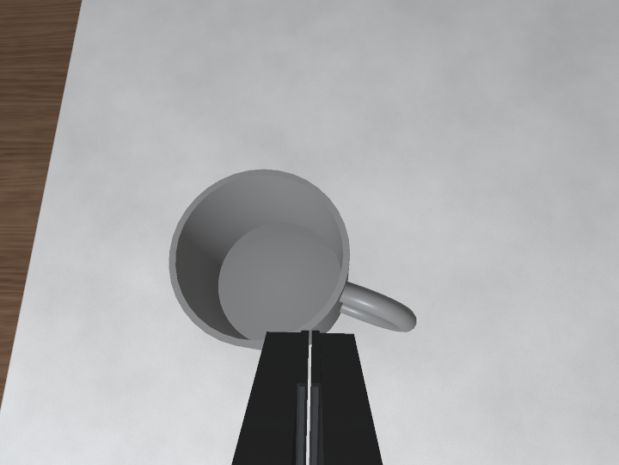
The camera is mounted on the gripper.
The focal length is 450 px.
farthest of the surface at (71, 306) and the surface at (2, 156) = the surface at (2, 156)
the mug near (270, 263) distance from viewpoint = 267 mm
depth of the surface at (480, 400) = 242 mm
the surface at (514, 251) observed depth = 264 mm
